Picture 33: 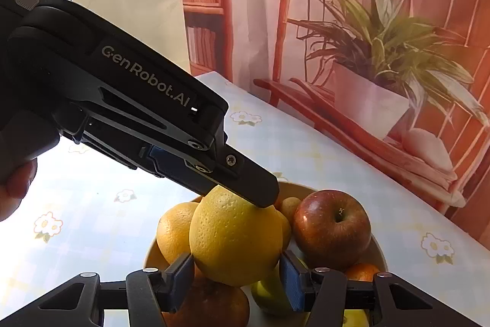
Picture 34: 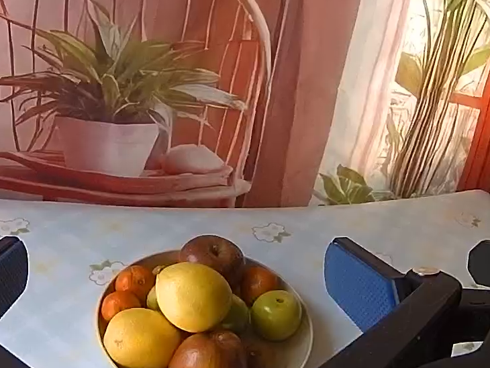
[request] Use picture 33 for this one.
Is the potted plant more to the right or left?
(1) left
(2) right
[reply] 2
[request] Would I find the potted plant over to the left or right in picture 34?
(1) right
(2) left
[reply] 2
